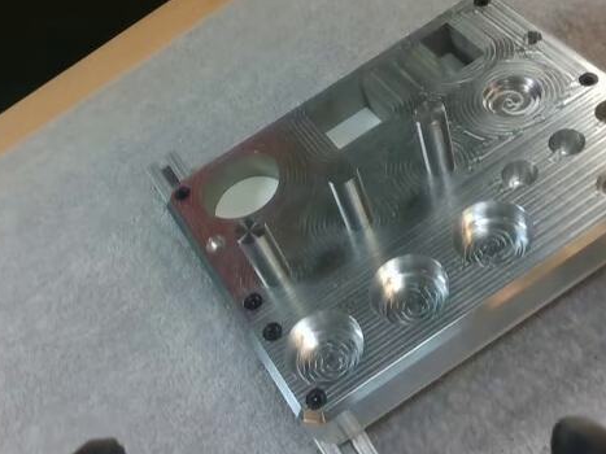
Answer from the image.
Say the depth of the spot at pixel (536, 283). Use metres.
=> About 0.393 metres.
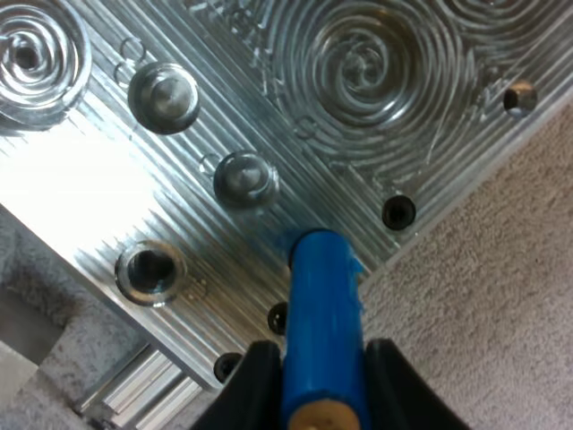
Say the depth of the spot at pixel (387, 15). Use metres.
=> About 0.147 metres.
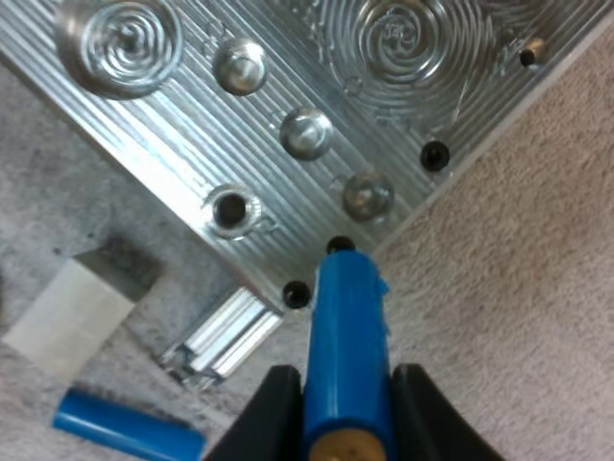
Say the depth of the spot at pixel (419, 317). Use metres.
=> About 0.273 metres.
